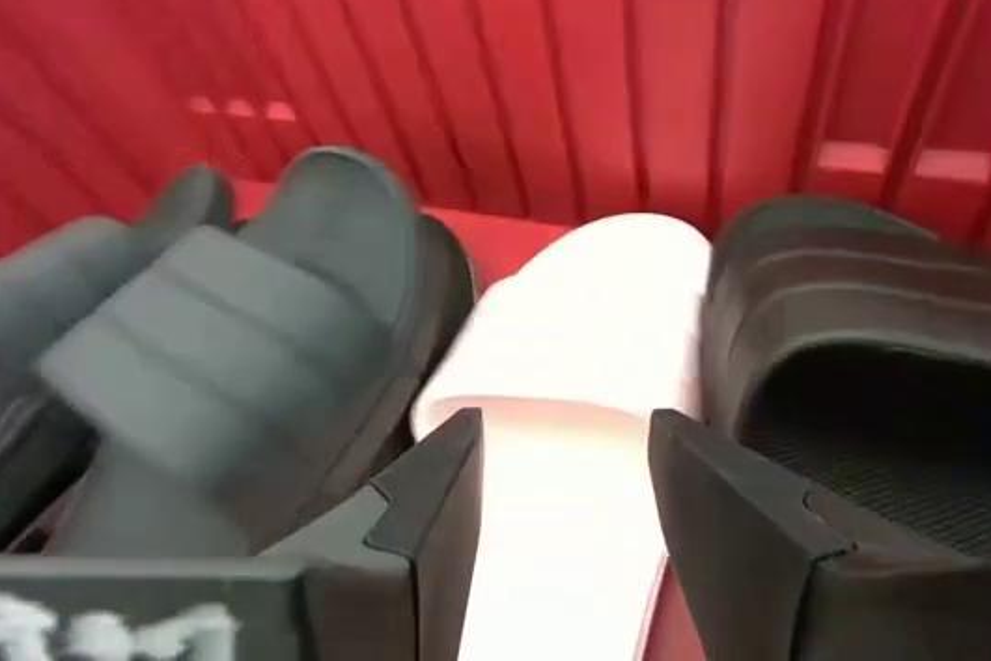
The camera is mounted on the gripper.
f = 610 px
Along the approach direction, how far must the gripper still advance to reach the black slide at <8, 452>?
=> 3.6 in
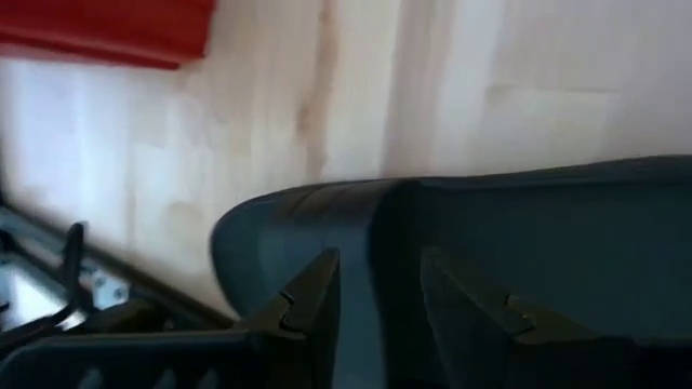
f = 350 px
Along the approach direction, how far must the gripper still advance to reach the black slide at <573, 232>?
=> 1.1 in
